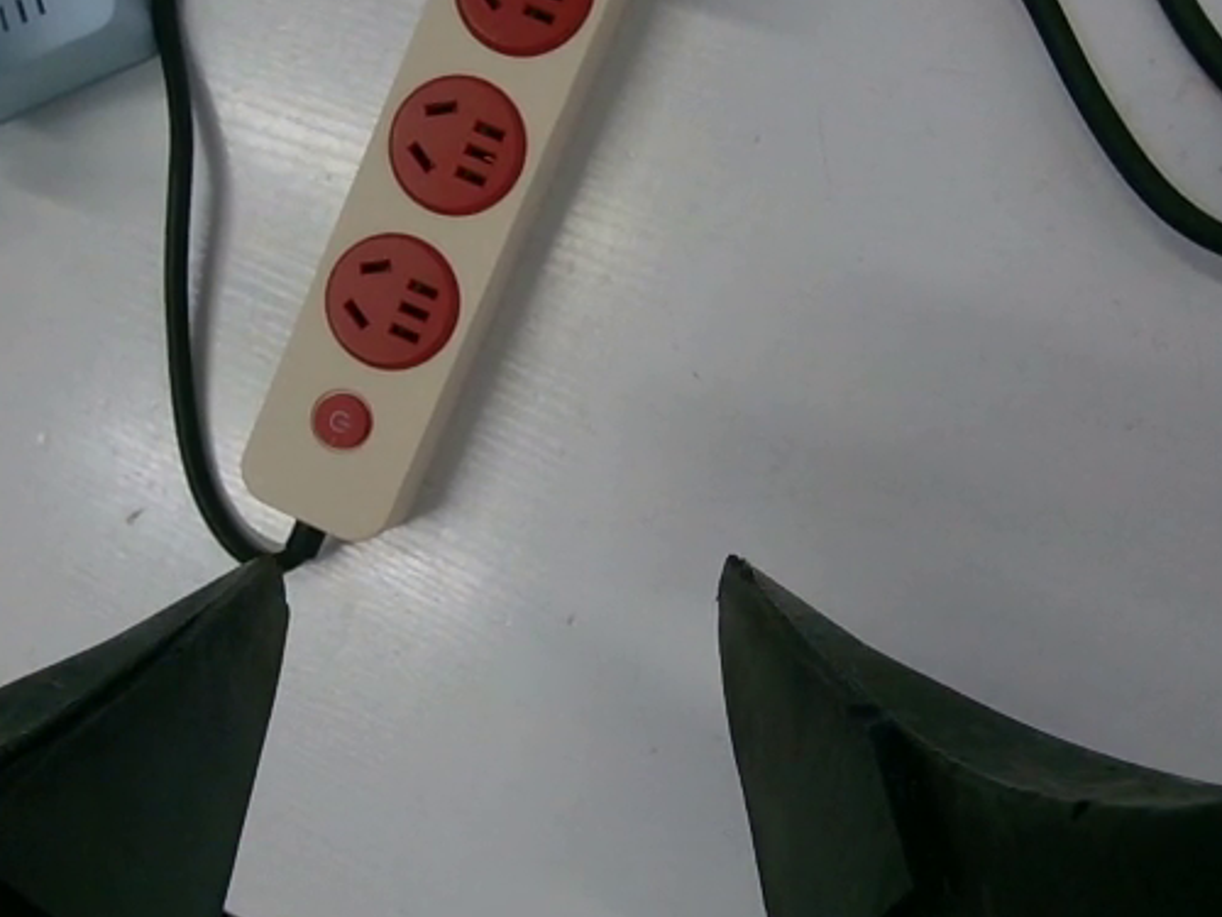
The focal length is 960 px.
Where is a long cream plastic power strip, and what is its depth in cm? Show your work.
Position in the image: (389, 336)
Edge pixels: (369, 150), (531, 220)
Apparent span = √((531 − 369)² + (220 − 150)²) = 176 px
Actual span ≈ 4.7 cm
Depth = focal length × actual span / apparent span = 960 × 4.7 / 176 = 25.6 cm
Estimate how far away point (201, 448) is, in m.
0.304
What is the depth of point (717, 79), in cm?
27.1
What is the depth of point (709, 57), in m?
0.271
